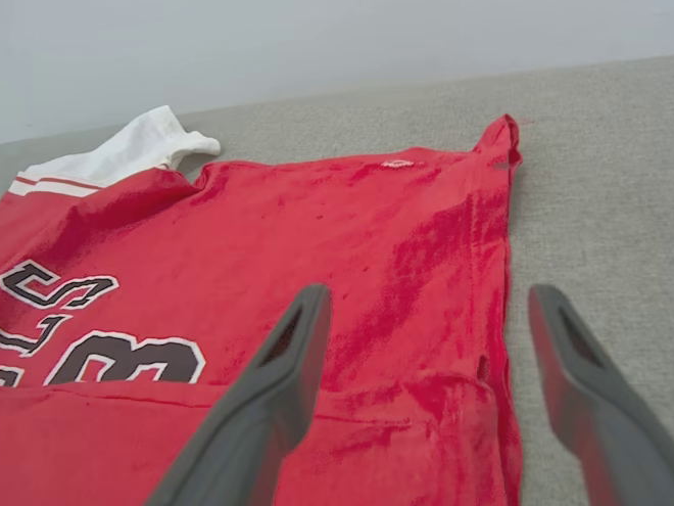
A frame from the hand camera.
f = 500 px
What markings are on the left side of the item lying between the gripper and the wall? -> It has large black letters or numbers outlined in white.
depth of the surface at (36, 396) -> Around 25.2 cm
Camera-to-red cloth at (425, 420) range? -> Around 18.2 cm
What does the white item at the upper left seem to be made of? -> It seems to be made of soft fabric.
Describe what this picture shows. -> A red jersey-like garment, partly folded, lies on a grey textured surface with a white piece of fabric at its upper left, a pale wall behind it and two grey gripper fingers in the foreground.
